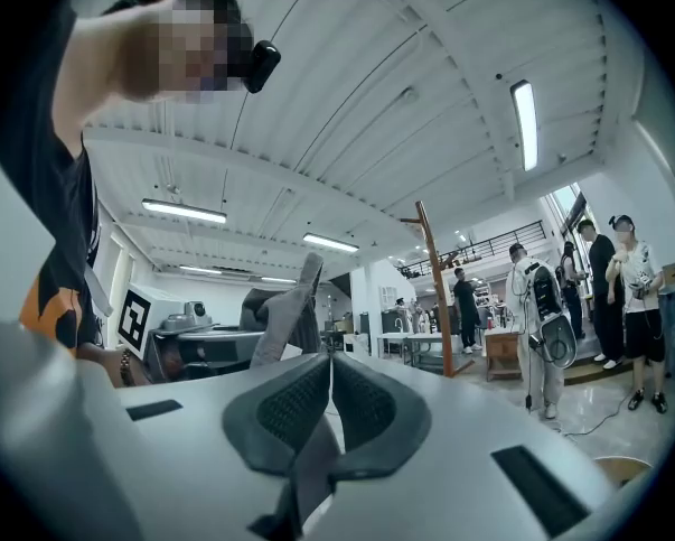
how far the spot at pixel (413, 339) from the spot at pixel (334, 192)
(in metres) Answer: Approximately 2.89 metres.
Is it the case that the spot at pixel (330, 230) is closer to the camera than the spot at pixel (324, 184)? Answer: No.
Who is nearer to the camera, the spot at pixel (293, 232) or the spot at pixel (334, 192)? Answer: Should be the spot at pixel (334, 192).
how far is it the spot at pixel (324, 184) to the spot at pixel (440, 220)
(in metres) Answer: roughly 2.39 metres
Given 2.2 metres, is the spot at pixel (402, 238) nearer the camera than that? Answer: No.
What distance separates the spot at pixel (413, 339) from the camera in metres? Answer: About 2.92 metres.
Depth reading at the spot at pixel (440, 220) in metres? Answer: Looks like 2.95 metres.
